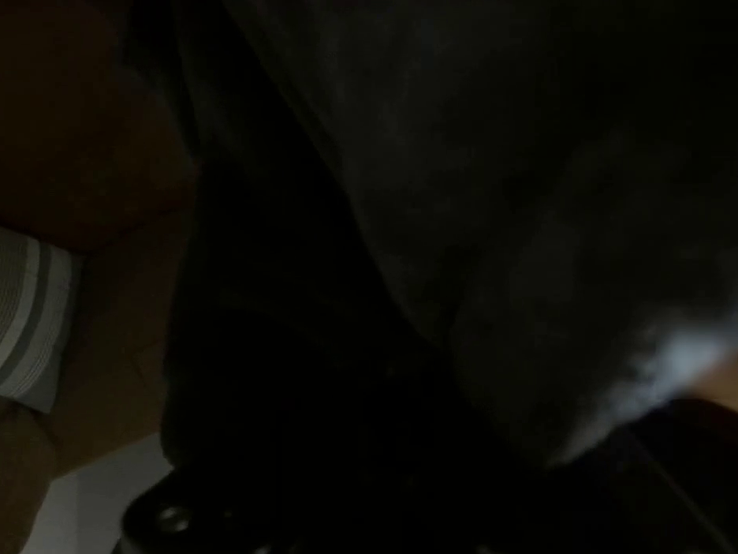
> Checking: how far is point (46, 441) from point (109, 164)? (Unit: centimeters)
Around 54.2 centimeters.
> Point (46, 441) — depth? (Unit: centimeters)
The depth is 106.1 centimeters.
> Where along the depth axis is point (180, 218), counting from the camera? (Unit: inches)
It's about 42.0 inches away.
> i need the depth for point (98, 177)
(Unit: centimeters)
94.0 centimeters, roughly.
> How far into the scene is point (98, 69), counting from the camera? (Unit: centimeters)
77.9 centimeters.
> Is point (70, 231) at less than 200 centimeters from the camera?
Yes.
